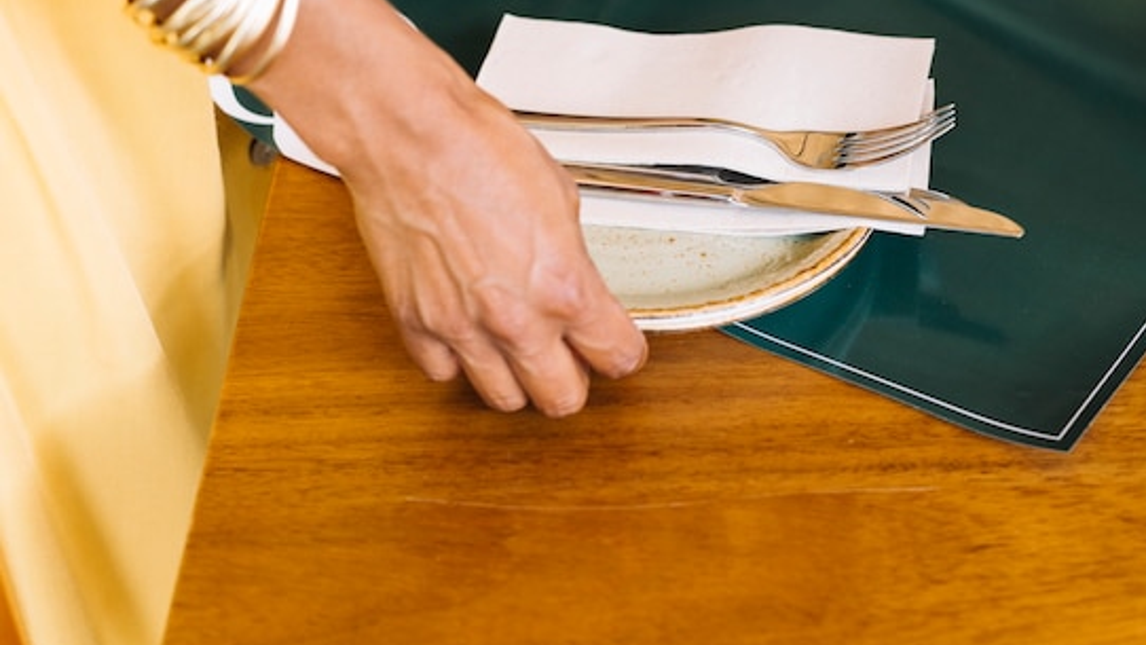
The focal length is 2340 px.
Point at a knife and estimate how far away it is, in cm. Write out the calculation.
Pixel: (793, 197)
Opposite edges: (565, 168), (1022, 231)
Apparent size = sqrt((1022 - 565)**2 + (231 - 168)**2) = 461 px
Actual size ~ 19.0 cm
Distance from the camera = focal length * actual size / apparent size = 2340 * 19.0 / 461 = 96.4 cm
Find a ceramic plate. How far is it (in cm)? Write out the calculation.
Pixel: (713, 273)
Opposite edges: (603, 278), (853, 256)
Apparent size = sqrt((853 - 603)**2 + (278 - 256)**2) = 251 px
Actual size ~ 10.3 cm
Distance from the camera = focal length * actual size / apparent size = 2340 * 10.3 / 251 = 96.0 cm
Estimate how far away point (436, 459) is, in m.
0.898
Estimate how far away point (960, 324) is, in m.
0.951
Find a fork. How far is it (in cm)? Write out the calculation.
Pixel: (781, 138)
Opposite edges: (514, 113), (950, 130)
Apparent size = sqrt((950 - 514)**2 + (130 - 113)**2) = 436 px
Actual size ~ 18.6 cm
Distance from the camera = focal length * actual size / apparent size = 2340 * 18.6 / 436 = 99.8 cm
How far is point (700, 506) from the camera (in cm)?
87.4
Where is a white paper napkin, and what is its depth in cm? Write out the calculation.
Pixel: (715, 91)
Opposite edges: (478, 83), (931, 108)
Apparent size = sqrt((931 - 478)**2 + (108 - 83)**2) = 454 px
Actual size ~ 20.5 cm
Distance from the camera = focal length * actual size / apparent size = 2340 * 20.5 / 454 = 105.7 cm
